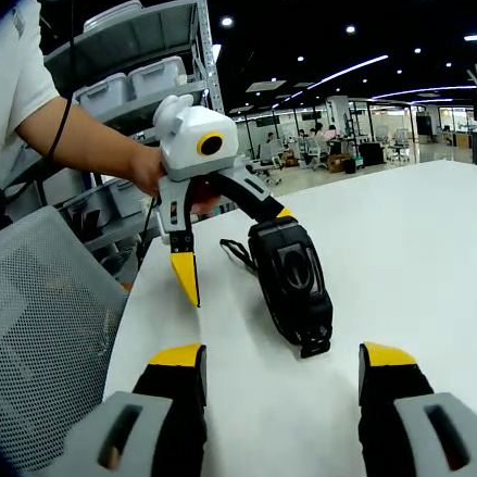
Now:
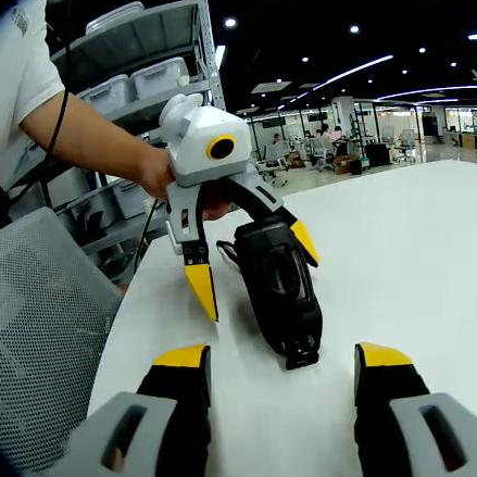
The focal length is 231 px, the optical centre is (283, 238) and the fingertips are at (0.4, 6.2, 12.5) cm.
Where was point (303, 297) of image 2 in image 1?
[316, 290]
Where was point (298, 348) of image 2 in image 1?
[311, 337]
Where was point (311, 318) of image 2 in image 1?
[323, 310]
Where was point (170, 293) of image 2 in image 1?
[176, 292]
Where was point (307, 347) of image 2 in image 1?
[320, 336]
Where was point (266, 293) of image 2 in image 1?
[282, 287]
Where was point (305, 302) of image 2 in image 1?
[318, 295]
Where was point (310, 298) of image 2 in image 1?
[321, 291]
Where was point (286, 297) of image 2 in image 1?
[300, 290]
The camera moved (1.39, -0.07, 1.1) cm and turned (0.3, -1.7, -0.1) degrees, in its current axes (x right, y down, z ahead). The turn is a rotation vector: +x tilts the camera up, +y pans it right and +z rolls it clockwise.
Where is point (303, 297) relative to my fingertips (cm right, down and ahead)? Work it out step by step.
Same point in image 1: (316, 290)
Lens distortion: small
Without the rotation = (316, 290) rotated by (-0.3, 1.7, 0.1) degrees = (323, 292)
Parallax in x = 323 - 303 = 20 px
Pixels from centre = 323 - 283 = 40 px
Depth = (focal length * move right - pixels from centre * move ahead) / parallax = (231 * 1.39 - 40 * 1.1) / 20 = (321.09 - 44) / 20 = 277.09 / 20 = 13.9 cm
Right of the camera = (x - centre x) * depth / focal length = (303 - 283) * 13.9 / 231 = 1.2 cm
Down from the camera = (y - centre y) * depth / focal length = (297 - 238) * 13.9 / 231 = 3.6 cm
Offset = (right, down, depth) - fingertips = (1.2, 3.6, 13.9) - (0.4, 6.2, 12.5) = (0.8, -2.6, 1.4) cm
Would closing now pinch that exact spot? no
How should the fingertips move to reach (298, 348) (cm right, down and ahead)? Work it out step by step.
Same point in image 1: (311, 337)
Lens distortion: small
Without the rotation = (311, 337) rotated by (-0.3, 1.7, 0.1) degrees = (318, 339)
Parallax in x = 318 - 298 = 20 px
Pixels from centre = 318 - 283 = 35 px
Depth = (focal length * move right - pixels from centre * move ahead) / parallax = (231 * 1.39 - 35 * 1.1) / 20 = (321.09 - 38.5) / 20 = 282.59 / 20 = 14.1 cm
Right of the camera: about 1.0 cm
Down from the camera: about 7.3 cm
Offset = (right, down, depth) - fingertips = (1.0, 7.3, 14.1) - (0.4, 6.2, 12.5) = (0.6, 1.1, 1.6) cm
Would closing now pinch that exact spot? no
